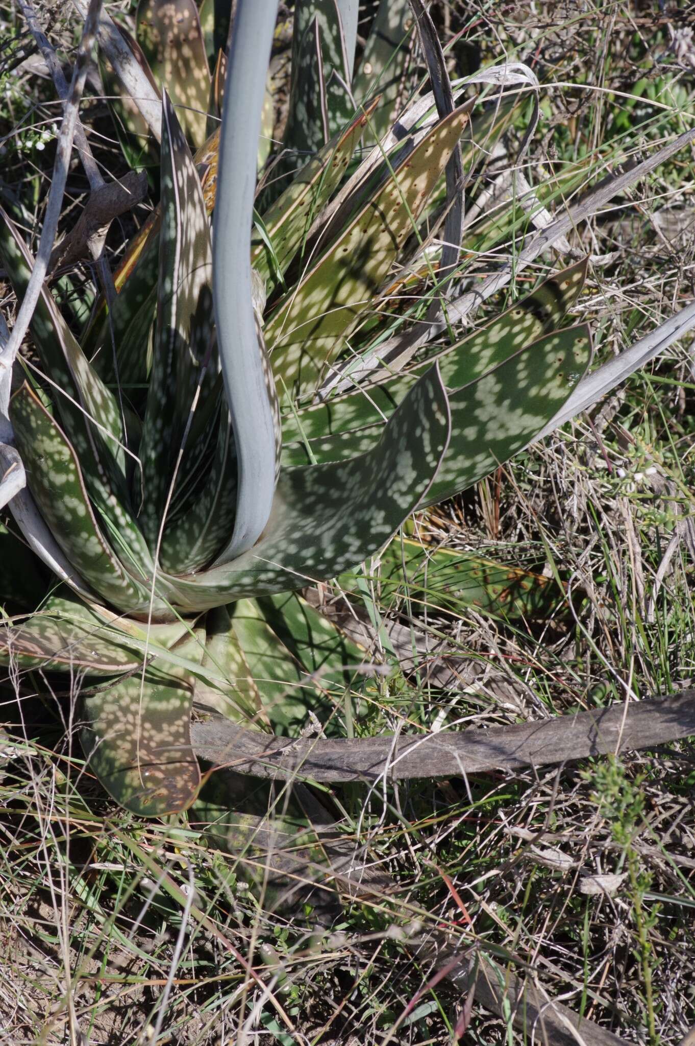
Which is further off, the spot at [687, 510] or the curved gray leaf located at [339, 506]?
My answer is the spot at [687, 510].
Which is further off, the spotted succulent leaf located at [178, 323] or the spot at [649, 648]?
My answer is the spot at [649, 648].
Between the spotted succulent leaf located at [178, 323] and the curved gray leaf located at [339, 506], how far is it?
About 183 millimeters apart.
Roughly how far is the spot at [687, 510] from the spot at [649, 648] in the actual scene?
They're about 132 millimeters apart.
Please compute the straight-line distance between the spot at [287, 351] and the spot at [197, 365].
136 millimeters or so.
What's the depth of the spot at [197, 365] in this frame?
Close to 862 millimeters.
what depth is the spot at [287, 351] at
Depth: 980 millimeters.
